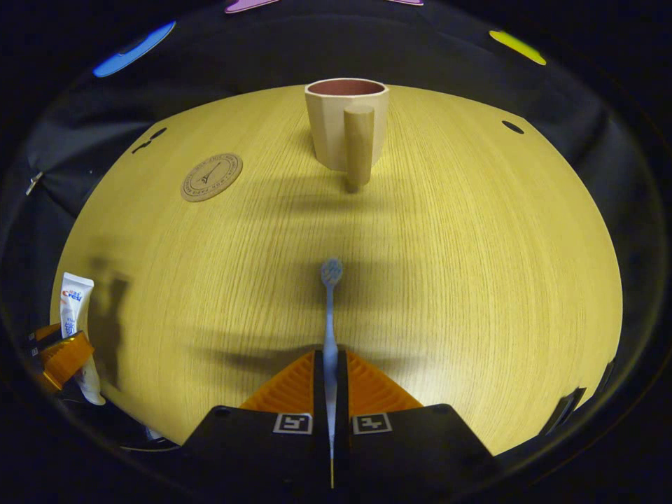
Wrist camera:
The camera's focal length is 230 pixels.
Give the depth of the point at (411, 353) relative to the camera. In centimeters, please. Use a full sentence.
From where the picture was taken, the point at (411, 353) is about 14.2 cm away.
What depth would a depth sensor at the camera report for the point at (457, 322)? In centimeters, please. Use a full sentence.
The depth of the point at (457, 322) is 14.9 cm.
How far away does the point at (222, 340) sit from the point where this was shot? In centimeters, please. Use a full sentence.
Along the camera's viewing axis, the point at (222, 340) is 15.2 cm out.
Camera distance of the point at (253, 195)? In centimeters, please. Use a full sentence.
The distance from the camera to the point at (253, 195) is 21.8 cm.
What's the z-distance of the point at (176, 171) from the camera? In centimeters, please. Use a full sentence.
In camera coordinates, the point at (176, 171) has a depth of 26.1 cm.
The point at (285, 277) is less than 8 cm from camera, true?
no
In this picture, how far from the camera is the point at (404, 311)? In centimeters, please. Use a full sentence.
The scene depth at the point at (404, 311) is 15.7 cm.
